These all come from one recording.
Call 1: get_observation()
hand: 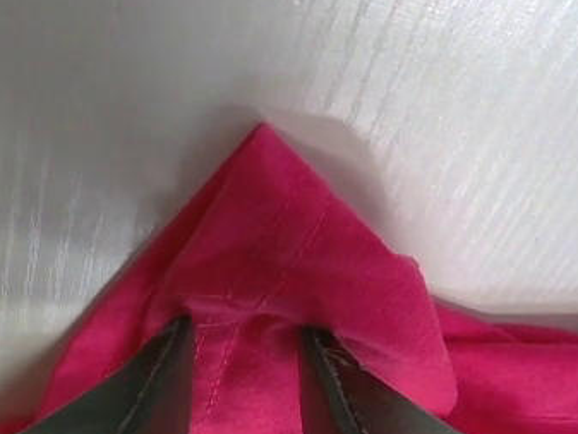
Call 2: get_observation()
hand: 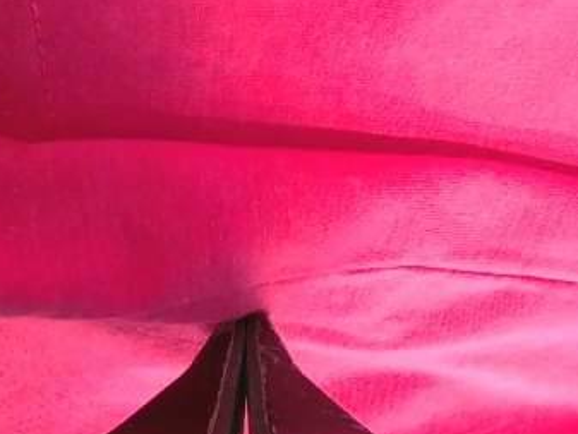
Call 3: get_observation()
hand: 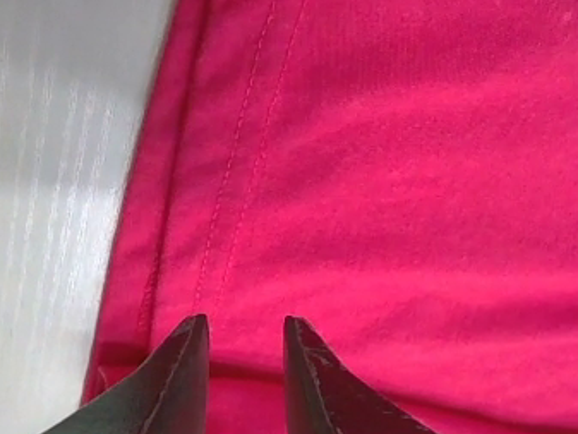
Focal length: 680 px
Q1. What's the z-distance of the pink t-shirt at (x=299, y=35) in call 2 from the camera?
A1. Close to 11.5 centimetres.

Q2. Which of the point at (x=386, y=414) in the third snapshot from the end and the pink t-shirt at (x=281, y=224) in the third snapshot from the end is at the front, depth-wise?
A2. It's the point at (x=386, y=414) in the third snapshot from the end.

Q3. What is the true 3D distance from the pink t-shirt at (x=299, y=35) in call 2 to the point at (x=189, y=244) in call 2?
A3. Approximately 3.9 centimetres.

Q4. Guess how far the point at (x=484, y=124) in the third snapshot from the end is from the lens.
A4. Around 13.8 centimetres.

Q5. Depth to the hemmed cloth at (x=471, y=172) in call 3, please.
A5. I'd estimate 17.3 centimetres.

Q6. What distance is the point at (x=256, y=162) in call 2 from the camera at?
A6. Around 12.3 centimetres.

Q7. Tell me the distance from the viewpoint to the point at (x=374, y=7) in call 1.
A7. Around 11.9 centimetres.

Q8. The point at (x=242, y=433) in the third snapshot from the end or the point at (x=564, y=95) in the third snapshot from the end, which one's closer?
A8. The point at (x=564, y=95) in the third snapshot from the end is closer.

